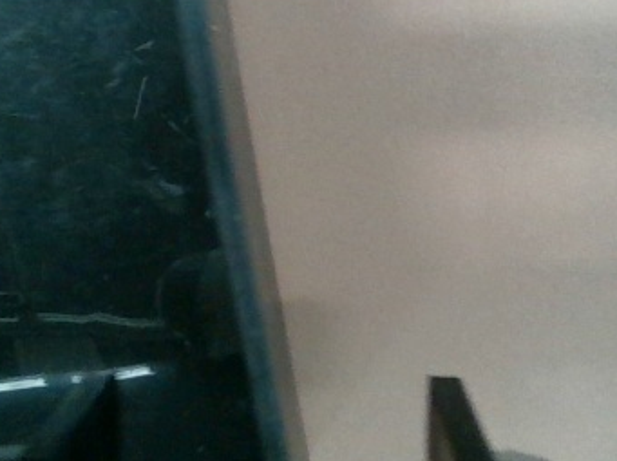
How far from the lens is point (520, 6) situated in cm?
19.3

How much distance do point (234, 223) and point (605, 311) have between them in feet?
0.532

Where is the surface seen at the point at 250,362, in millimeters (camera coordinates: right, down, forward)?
(-10, 22, 123)

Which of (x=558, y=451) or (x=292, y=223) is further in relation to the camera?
(x=558, y=451)

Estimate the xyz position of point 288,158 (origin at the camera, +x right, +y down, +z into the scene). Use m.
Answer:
(-0.006, -0.022, 0.210)

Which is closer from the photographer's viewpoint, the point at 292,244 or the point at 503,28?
the point at 503,28

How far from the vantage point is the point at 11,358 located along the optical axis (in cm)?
23.1

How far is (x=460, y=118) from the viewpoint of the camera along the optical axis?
0.206m

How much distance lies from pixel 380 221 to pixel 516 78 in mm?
59

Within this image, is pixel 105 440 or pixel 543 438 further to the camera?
pixel 543 438

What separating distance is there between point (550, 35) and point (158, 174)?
0.400ft

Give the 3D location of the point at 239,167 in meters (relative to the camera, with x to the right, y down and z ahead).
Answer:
(-0.011, -0.010, 0.114)

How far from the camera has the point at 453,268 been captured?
225mm

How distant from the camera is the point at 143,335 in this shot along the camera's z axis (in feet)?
0.750

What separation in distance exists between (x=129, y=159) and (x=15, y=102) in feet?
0.119

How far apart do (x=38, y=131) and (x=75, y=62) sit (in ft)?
0.076

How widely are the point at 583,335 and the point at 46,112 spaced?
18.4cm

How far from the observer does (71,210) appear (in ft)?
0.699

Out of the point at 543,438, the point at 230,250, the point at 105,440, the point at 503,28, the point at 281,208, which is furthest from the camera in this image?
the point at 543,438

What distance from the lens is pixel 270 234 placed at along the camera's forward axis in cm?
22.0

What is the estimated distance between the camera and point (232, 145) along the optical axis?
11.3cm

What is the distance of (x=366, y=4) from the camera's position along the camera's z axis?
19.3cm

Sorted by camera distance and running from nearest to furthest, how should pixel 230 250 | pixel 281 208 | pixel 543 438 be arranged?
pixel 230 250 < pixel 281 208 < pixel 543 438
